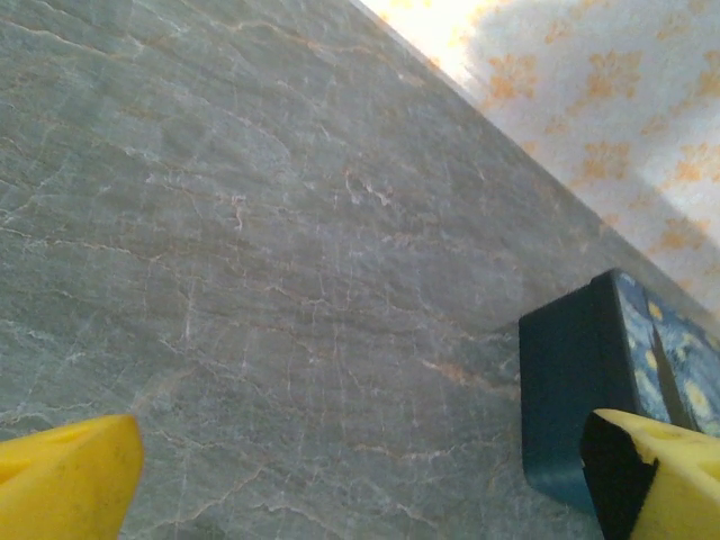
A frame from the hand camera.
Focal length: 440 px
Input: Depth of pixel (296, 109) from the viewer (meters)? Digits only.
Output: 0.302
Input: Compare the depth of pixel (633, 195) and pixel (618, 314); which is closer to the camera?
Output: pixel (618, 314)
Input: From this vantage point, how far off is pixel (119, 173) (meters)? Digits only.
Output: 0.209
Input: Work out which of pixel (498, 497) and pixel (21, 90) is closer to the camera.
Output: pixel (21, 90)
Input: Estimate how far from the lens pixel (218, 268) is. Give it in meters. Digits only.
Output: 0.214
